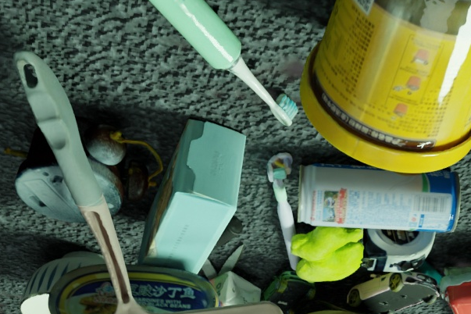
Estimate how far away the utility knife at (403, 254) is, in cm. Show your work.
Opposite edges: (363, 239), (433, 242)
True size across the view ≈ 7.3 cm
Apparent size = √((433 − 363)² + (242 − 239)²) = 70 px
Focal length ≈ 720 px
Distance = focal length × true size / apparent size = 720 × 7.3 / 70 = 75.1 cm
